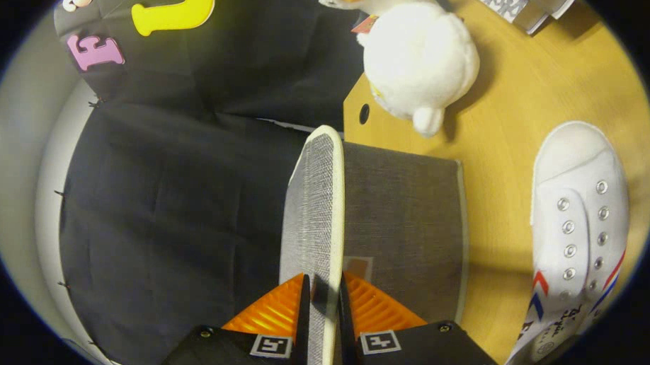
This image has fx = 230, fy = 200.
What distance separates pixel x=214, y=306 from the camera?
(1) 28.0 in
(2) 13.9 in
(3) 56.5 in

1

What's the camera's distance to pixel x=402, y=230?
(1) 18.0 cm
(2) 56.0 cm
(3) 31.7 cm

1

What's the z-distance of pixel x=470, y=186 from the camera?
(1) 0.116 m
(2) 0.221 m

2

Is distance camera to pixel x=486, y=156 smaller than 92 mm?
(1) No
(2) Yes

1

